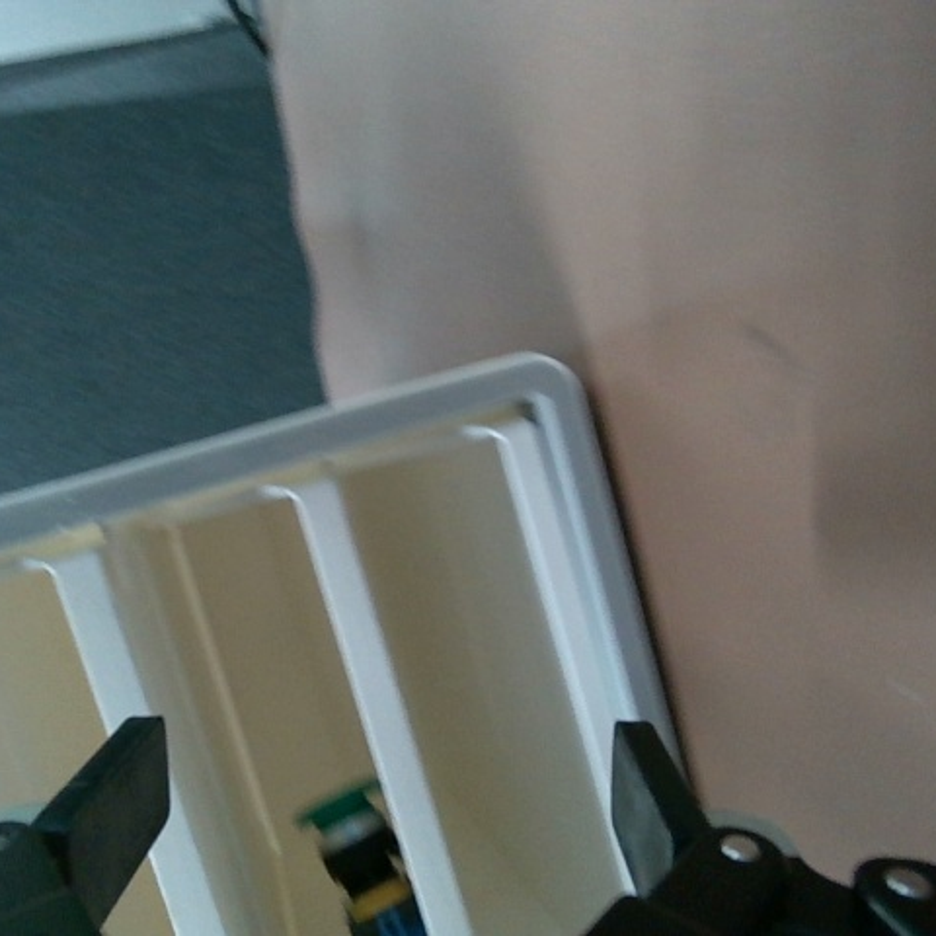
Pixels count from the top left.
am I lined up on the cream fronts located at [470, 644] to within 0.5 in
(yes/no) No
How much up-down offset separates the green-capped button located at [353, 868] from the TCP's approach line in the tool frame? Down 4.0 in
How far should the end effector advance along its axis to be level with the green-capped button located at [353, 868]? 4.7 in
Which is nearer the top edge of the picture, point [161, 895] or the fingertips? The fingertips
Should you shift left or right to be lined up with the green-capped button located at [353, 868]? Left
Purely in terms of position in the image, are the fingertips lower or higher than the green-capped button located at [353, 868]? Higher
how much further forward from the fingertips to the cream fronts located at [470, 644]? 4.2 in
